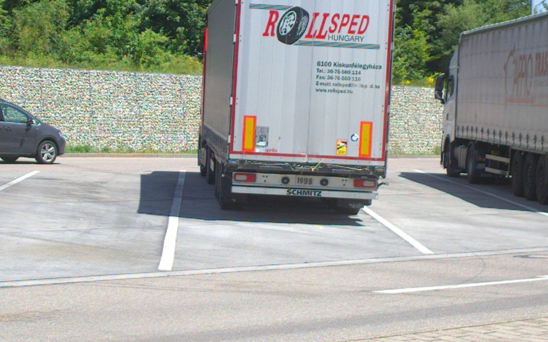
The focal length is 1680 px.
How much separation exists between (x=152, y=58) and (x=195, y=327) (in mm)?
45499

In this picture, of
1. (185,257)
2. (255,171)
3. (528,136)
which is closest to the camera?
(185,257)

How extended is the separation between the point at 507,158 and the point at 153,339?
29742 mm

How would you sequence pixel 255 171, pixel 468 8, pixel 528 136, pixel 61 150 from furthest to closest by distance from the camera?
pixel 468 8, pixel 61 150, pixel 528 136, pixel 255 171

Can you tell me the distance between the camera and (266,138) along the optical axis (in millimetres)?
26676

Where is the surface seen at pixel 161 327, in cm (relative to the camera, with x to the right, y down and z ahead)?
(-87, 121, 1306)

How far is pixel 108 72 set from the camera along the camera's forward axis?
2097 inches

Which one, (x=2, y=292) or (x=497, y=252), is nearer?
(x=2, y=292)

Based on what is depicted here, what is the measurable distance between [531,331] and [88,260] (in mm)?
8465

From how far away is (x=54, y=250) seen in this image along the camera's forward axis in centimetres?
2064

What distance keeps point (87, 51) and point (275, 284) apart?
3887 centimetres

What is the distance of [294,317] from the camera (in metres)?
13.9

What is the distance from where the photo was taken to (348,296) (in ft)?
52.5

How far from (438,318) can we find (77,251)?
7788 mm

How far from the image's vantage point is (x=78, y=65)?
54.1m

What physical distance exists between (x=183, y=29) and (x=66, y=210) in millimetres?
32800

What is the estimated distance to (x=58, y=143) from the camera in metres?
44.4

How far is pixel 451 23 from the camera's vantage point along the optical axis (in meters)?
70.9

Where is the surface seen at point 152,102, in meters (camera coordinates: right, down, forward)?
(-3.95, -2.22, 54.47)

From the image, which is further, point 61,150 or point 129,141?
point 129,141

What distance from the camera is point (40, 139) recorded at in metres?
43.9

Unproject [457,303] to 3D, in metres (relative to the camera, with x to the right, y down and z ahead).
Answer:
(1.67, 1.20, 15.41)

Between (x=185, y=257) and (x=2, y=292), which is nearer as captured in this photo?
(x=2, y=292)
